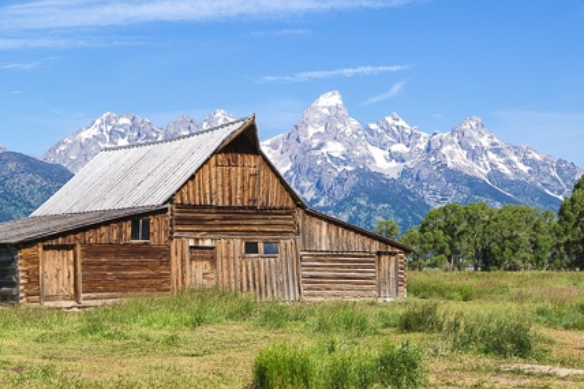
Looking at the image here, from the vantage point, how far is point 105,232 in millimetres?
33312

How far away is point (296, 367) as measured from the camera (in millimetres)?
12820

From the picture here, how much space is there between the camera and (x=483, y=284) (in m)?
43.6

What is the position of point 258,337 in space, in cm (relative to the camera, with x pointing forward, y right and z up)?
(2149, -81, -349)

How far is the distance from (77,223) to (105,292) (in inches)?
111

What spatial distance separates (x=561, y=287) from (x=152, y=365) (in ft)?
94.9

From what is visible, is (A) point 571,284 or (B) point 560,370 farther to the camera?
(A) point 571,284

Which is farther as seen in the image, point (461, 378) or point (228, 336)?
point (228, 336)

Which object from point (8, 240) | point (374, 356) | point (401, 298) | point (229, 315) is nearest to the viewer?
point (374, 356)

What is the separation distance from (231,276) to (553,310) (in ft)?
43.8

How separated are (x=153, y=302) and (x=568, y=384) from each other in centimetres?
1718

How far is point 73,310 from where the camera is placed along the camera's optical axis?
31.9 metres

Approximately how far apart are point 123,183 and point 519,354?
1057 inches

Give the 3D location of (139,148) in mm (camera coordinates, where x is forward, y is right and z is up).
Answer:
(45993, -7823, 2382)

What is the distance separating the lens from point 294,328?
23836mm

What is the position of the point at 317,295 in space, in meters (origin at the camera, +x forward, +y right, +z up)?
(37.53, 1.08, -4.31)

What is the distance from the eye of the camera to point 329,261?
3824cm

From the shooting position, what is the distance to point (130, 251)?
33.8 meters

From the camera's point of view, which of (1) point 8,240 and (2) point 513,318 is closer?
(2) point 513,318

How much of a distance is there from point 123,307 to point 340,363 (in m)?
15.3

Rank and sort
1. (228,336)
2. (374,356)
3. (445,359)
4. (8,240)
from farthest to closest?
(8,240), (228,336), (445,359), (374,356)

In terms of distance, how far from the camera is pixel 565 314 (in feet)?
90.3

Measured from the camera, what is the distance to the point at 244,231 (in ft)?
120
